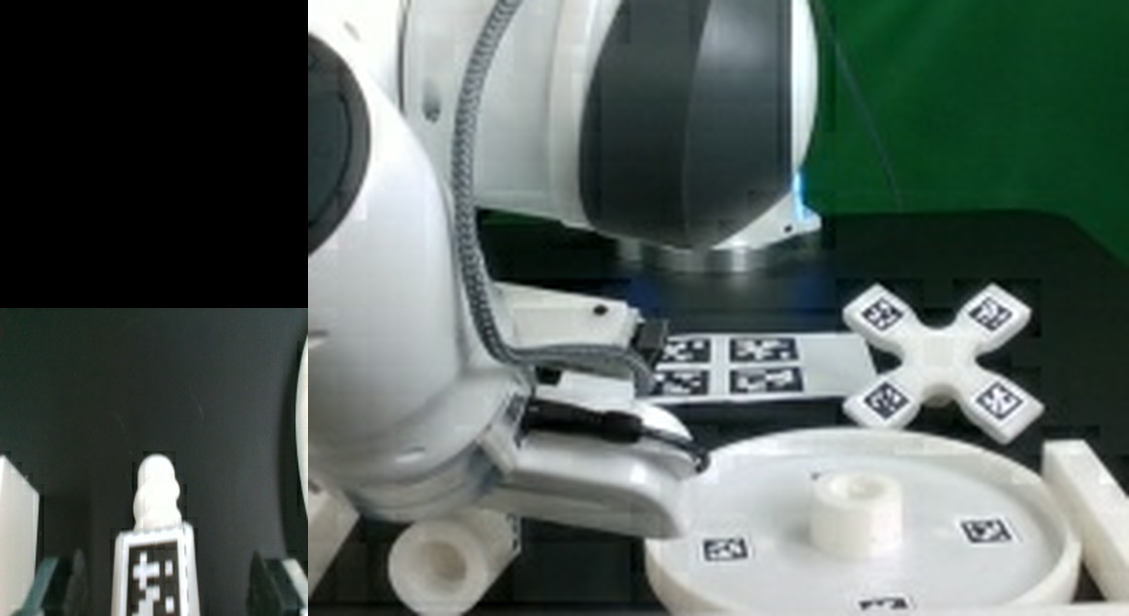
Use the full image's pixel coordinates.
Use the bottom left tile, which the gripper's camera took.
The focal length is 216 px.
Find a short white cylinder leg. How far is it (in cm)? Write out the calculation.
Location: (157, 514)
Opposite edges: (119, 535), (191, 535)
Span in the image = 191 − 119 = 72 px
Real span ≈ 2.9 cm
Depth = focal length × real span ÷ span in the image = 216 × 2.9 ÷ 72 = 8.7 cm
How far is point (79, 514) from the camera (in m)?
0.13
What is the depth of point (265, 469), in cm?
12.2
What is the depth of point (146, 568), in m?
0.08
